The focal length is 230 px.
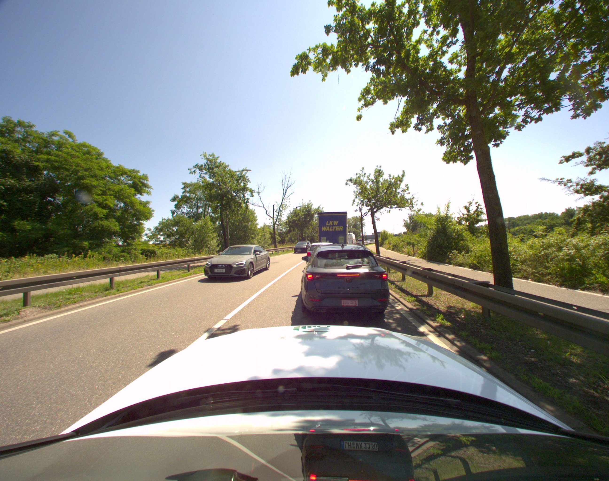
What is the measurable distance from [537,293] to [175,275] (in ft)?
39.4

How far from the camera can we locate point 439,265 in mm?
11302

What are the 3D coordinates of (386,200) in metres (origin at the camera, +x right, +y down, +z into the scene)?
(4.84, -2.41, 14.22)

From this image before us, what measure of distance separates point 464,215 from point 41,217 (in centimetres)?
3218

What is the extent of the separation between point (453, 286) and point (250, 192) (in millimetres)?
16504

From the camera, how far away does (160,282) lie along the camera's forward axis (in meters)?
8.20

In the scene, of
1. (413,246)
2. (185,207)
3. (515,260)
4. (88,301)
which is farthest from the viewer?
(185,207)

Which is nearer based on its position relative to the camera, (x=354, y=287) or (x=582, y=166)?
(x=354, y=287)

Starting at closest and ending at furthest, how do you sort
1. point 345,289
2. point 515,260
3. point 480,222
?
point 345,289 → point 515,260 → point 480,222

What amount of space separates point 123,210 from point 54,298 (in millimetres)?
18107

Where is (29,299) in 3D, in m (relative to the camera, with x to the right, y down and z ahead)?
(-7.19, 1.53, 5.86)

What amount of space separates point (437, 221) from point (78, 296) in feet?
51.7

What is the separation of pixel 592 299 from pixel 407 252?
13152mm

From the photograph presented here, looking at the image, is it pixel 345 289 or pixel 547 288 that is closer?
pixel 345 289

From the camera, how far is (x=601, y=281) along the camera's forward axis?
209 inches

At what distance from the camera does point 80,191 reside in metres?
17.2

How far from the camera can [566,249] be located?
6.32 metres

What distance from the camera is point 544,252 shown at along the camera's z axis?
690 cm

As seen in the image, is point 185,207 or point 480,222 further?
point 185,207

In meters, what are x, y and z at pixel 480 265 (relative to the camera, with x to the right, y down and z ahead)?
(6.93, 1.04, 9.22)

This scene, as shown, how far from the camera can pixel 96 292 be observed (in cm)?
650

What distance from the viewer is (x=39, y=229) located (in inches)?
598

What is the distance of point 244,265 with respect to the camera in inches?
376
